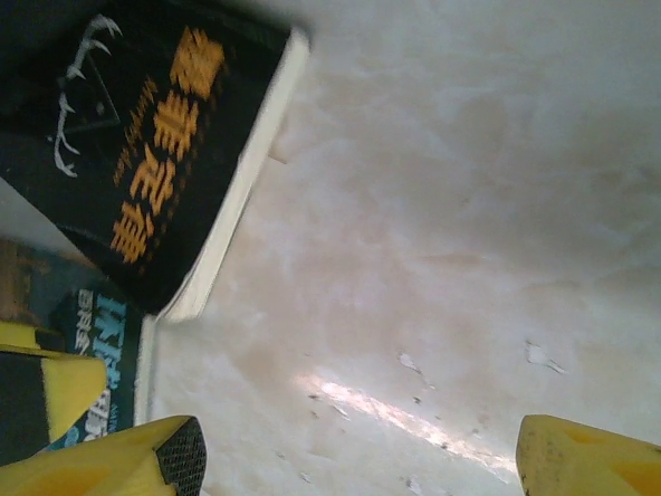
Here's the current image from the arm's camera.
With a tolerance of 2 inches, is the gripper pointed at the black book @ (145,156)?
no

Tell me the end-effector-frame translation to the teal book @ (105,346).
5.8 inches left; 3.1 inches down; 5.6 inches forward

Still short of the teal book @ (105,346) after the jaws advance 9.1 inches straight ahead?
no

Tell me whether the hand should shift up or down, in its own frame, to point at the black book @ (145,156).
up

